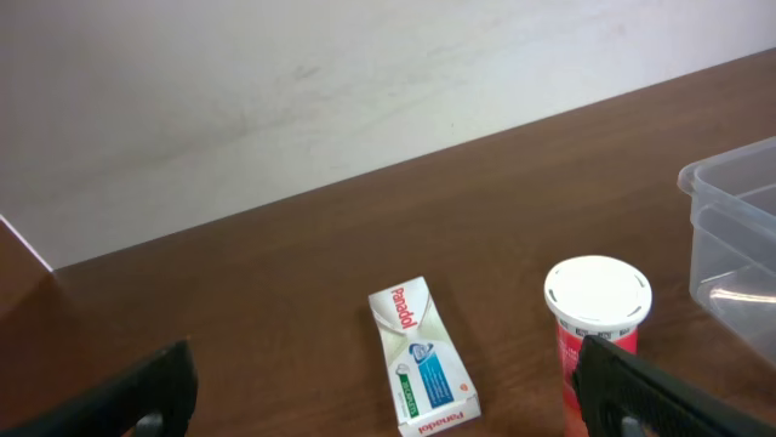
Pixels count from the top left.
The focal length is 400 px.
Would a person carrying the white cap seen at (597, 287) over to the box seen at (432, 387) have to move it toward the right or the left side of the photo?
left
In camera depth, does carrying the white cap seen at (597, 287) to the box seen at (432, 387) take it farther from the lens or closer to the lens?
farther
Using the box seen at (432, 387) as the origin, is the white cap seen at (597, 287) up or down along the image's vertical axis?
up
